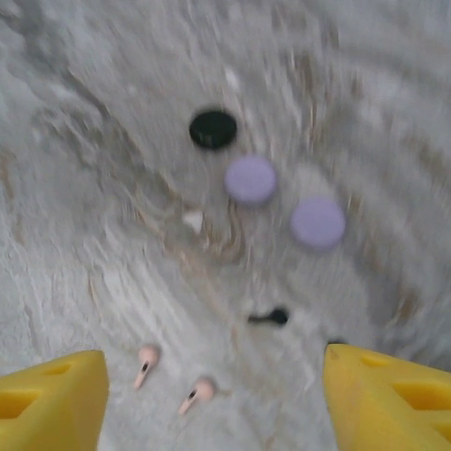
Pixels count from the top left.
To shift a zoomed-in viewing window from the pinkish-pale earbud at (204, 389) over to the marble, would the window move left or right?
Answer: left
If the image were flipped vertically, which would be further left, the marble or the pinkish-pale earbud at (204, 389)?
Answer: the marble
